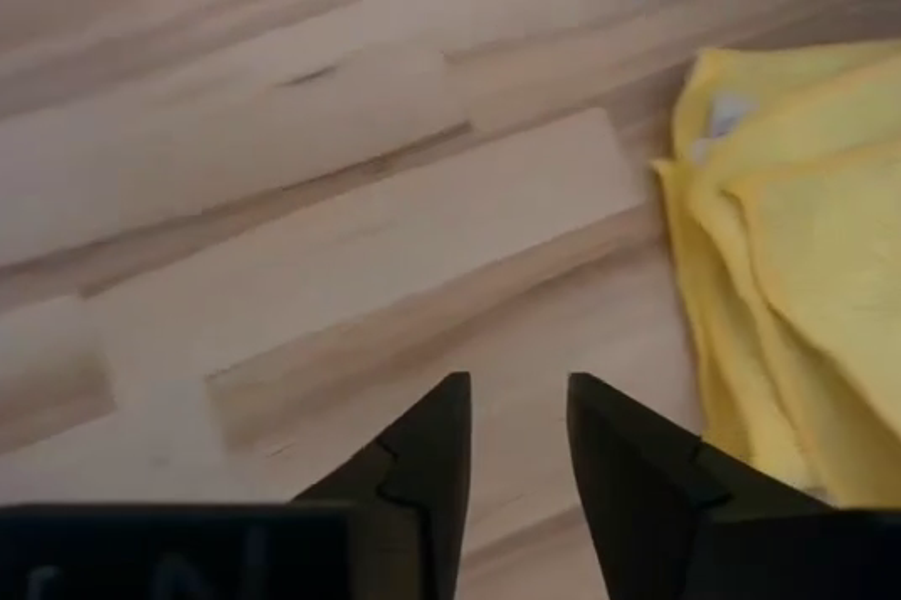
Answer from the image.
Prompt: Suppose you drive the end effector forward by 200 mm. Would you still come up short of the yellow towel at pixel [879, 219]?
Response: No.

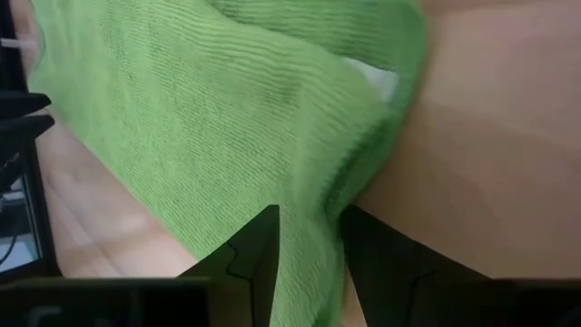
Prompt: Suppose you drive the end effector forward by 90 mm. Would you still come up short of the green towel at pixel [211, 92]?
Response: No.

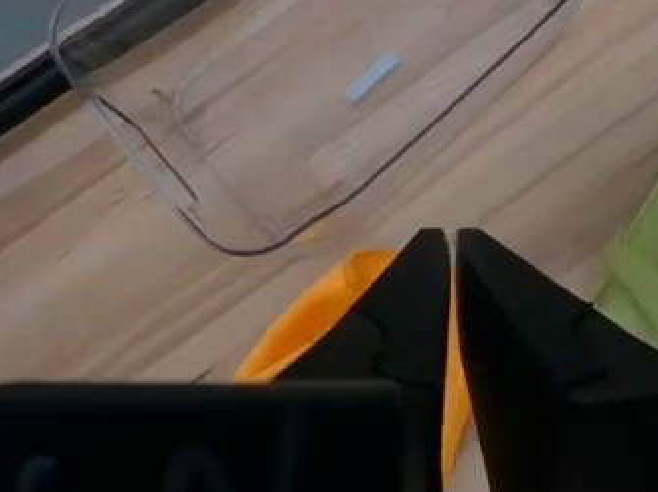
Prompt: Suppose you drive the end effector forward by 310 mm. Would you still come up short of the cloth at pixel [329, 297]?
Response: No.

